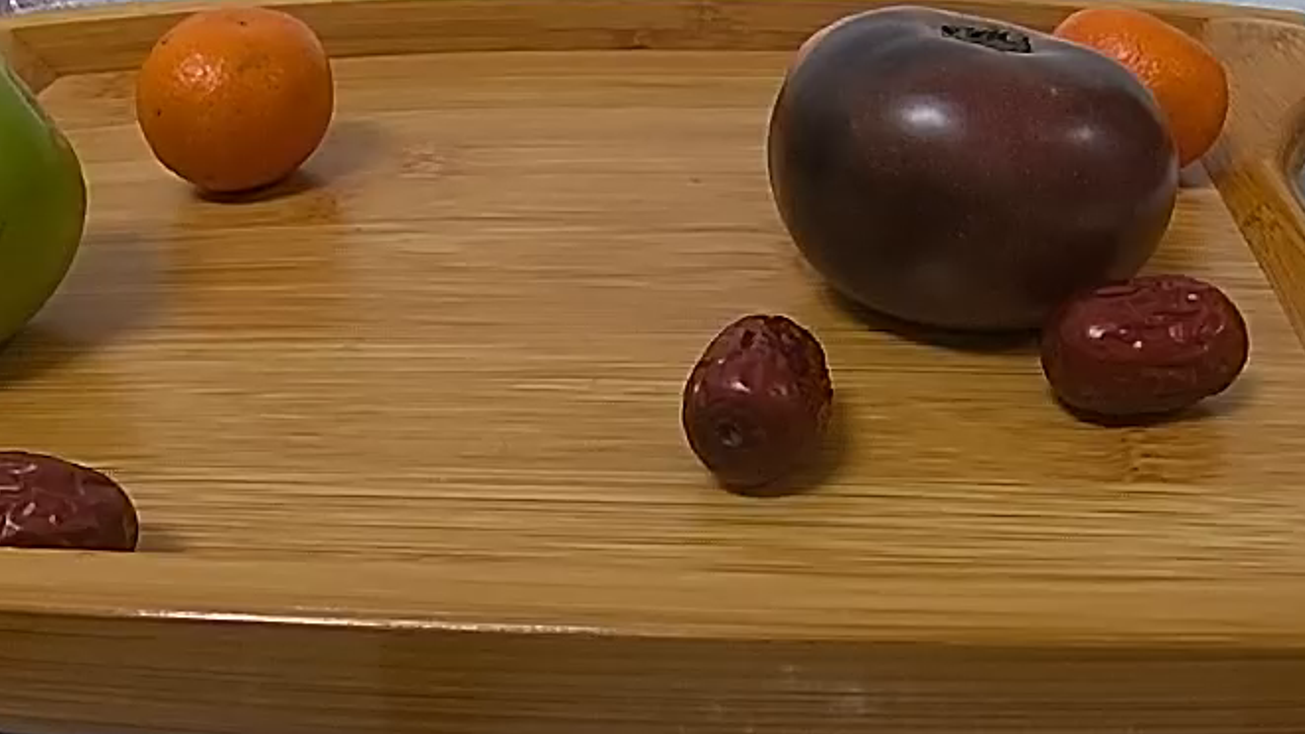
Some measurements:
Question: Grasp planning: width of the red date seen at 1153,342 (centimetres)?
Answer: About 2.1 centimetres.

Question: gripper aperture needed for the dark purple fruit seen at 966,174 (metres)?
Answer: About 0.064 metres.

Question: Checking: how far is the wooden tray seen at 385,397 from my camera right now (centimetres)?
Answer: About 21.8 centimetres.

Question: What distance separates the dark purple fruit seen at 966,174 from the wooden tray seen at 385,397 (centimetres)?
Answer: About 9.4 centimetres.

